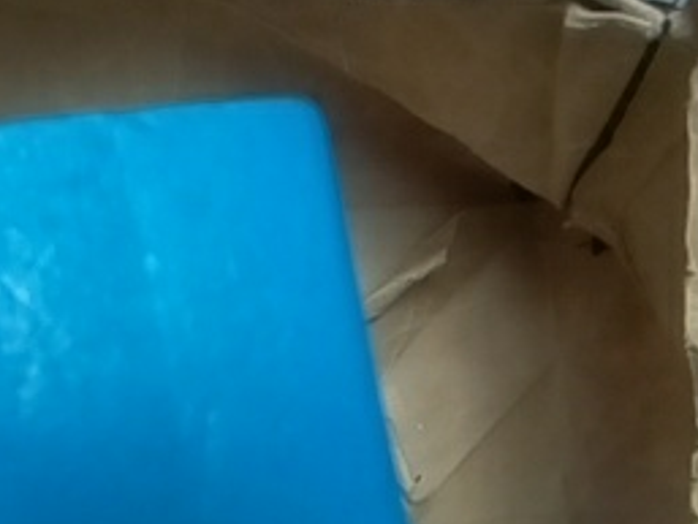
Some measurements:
What's the camera depth reading for pixel (x=693, y=134)? Answer in centimetres. -> 13.0 cm
what depth is pixel (x=9, y=39) at
Answer in centimetres. -> 19.1 cm
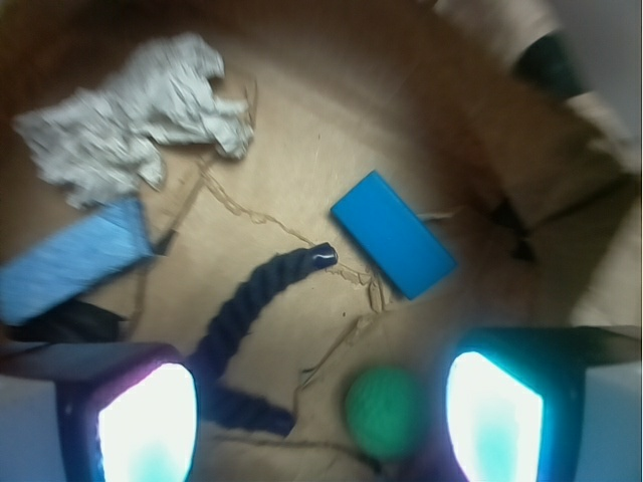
What's the camera depth reading for pixel (x=487, y=199)? Answer in centimetres. -> 18.2 cm
what depth is pixel (x=106, y=106) at
Answer in centimetres. -> 13.2 cm
